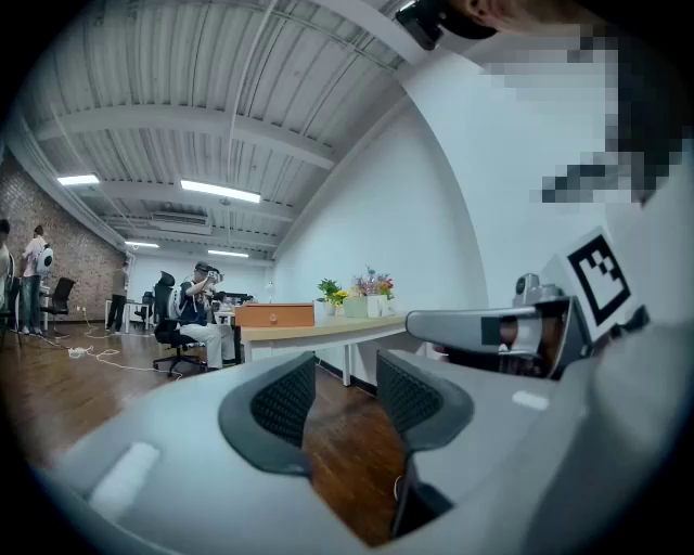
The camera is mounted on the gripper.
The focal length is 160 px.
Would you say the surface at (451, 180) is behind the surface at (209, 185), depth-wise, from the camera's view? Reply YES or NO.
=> NO
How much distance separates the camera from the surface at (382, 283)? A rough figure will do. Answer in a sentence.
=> Measured from the camera, the surface at (382, 283) is 801 mm away.
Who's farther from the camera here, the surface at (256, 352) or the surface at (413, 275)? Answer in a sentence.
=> Out of the surface at (256, 352) and the surface at (413, 275), the one further from the camera is the surface at (413, 275).
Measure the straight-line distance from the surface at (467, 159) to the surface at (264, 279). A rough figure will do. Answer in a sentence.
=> As the crow flies, the surface at (467, 159) to the surface at (264, 279) is 5895 mm.
